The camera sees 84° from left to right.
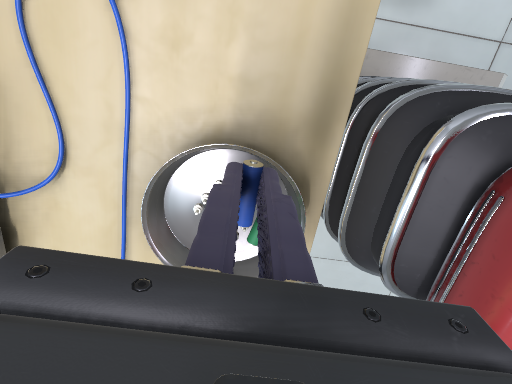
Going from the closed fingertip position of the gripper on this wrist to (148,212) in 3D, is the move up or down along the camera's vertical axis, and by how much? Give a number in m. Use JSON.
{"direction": "down", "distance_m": 0.027}

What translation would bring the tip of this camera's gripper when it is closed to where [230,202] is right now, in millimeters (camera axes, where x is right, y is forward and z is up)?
(-8, -67, -14)

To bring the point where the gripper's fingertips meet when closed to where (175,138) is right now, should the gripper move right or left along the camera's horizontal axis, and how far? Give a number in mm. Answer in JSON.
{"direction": "left", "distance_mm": 72}

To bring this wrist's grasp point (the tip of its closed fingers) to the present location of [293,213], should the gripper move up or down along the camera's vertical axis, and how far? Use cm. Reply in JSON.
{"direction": "down", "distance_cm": 1.9}

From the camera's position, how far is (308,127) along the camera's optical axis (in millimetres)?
269

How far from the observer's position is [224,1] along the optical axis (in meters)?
0.228

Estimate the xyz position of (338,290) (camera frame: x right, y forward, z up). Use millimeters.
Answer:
(23, 80, -28)

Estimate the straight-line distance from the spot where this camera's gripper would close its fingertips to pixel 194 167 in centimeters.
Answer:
8.4

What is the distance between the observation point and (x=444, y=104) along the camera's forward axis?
0.400 meters

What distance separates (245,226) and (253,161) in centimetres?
4.9

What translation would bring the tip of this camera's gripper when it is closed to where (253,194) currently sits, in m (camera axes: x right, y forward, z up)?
(0.003, -0.008, -0.010)

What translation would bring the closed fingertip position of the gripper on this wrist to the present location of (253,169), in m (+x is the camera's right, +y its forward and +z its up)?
(0.003, -0.016, 0.007)

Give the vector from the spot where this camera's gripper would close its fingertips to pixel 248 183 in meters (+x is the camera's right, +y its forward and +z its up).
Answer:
(-0.001, -0.012, -0.003)

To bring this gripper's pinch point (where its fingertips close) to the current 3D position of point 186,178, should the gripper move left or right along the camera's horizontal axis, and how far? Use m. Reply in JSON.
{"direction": "left", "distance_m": 0.063}

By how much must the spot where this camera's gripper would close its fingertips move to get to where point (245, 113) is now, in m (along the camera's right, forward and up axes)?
(-0.005, 0.055, 0.064)

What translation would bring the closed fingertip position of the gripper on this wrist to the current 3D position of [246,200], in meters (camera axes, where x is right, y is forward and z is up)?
(-0.002, -0.007, -0.015)

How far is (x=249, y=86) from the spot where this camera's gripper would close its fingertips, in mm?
97

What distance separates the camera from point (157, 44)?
0.787 feet
